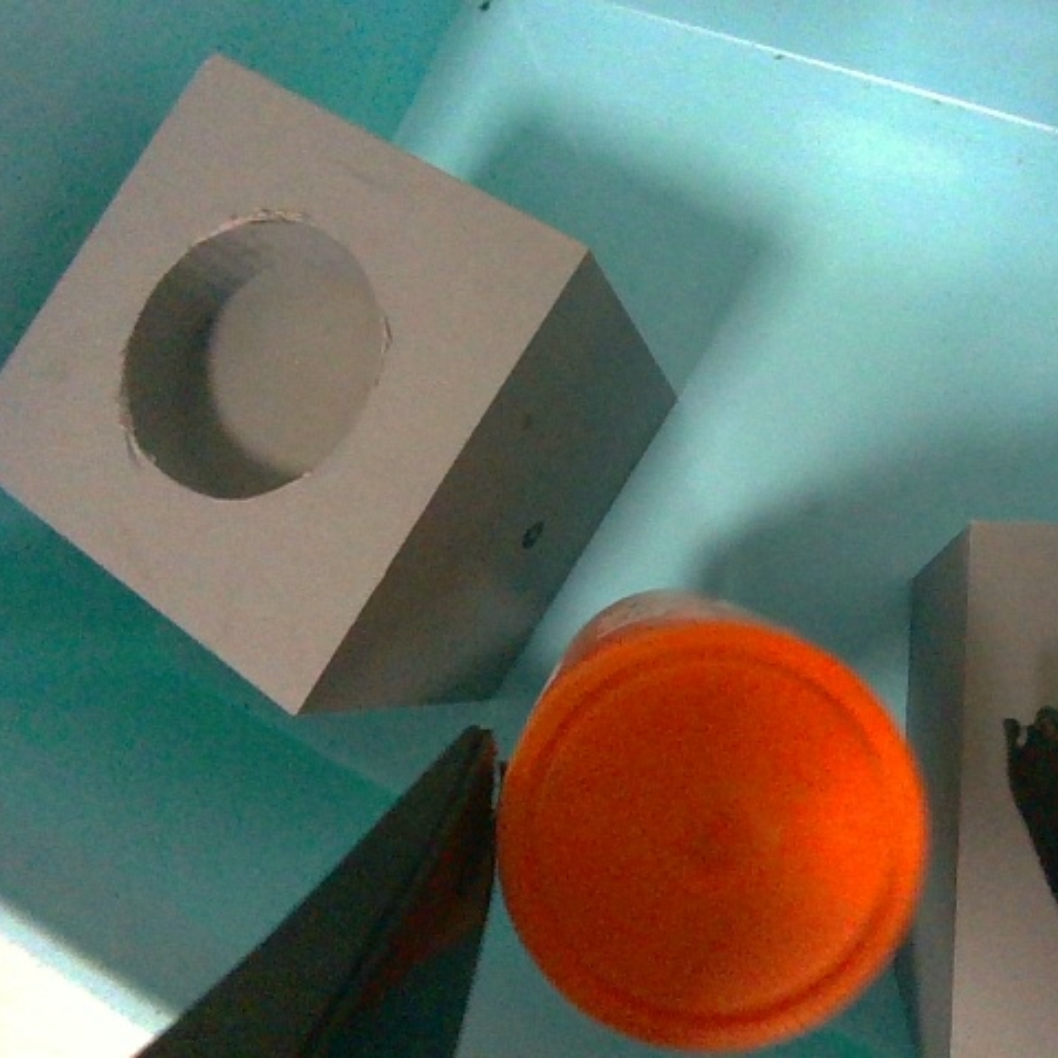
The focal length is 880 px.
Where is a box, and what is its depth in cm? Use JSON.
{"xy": [322, 395], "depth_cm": 15.9}
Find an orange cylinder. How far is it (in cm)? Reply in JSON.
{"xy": [715, 814], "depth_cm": 8.6}
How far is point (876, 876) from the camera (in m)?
0.09
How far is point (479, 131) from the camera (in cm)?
24.8
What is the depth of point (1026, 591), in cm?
12.7
